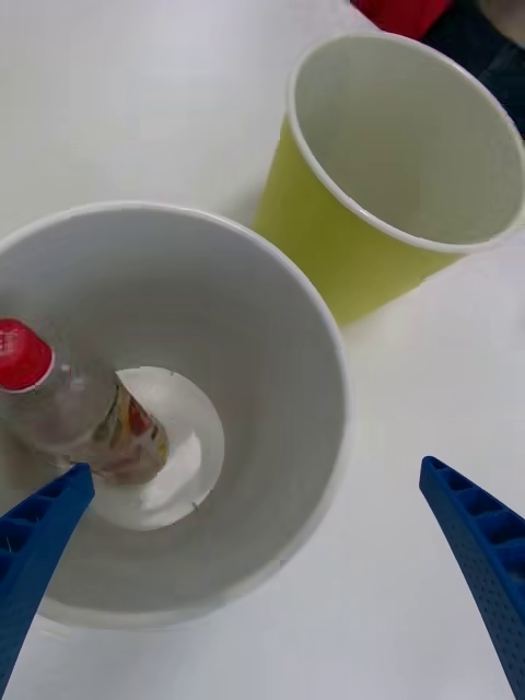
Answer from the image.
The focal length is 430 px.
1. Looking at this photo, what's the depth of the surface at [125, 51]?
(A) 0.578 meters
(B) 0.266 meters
A
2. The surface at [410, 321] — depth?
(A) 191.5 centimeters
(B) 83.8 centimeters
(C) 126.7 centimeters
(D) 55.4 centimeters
D
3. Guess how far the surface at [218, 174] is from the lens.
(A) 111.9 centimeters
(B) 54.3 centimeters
B
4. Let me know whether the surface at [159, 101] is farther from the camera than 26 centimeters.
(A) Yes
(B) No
A
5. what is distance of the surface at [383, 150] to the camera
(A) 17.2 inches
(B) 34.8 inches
A
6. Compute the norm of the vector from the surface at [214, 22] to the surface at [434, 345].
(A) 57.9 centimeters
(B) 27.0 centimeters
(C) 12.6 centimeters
A
